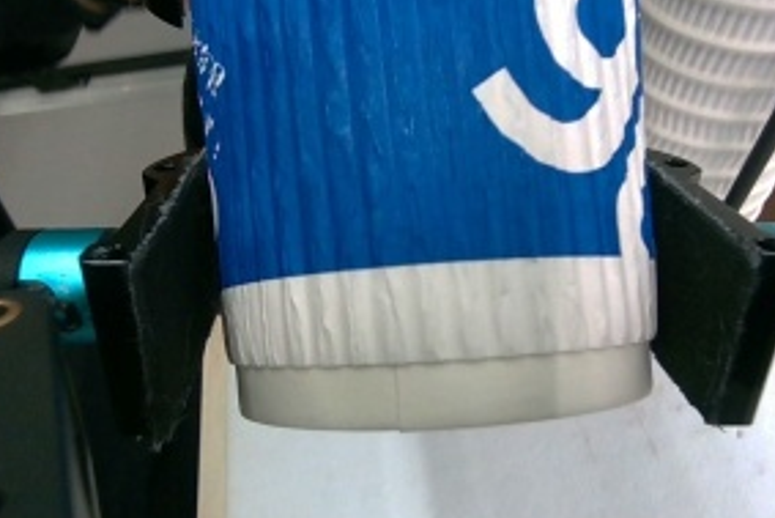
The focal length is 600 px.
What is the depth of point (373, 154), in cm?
7.3
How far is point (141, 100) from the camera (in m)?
1.430
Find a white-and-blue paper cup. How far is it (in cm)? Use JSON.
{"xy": [417, 17], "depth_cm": 7.2}
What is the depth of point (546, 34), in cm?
7.3
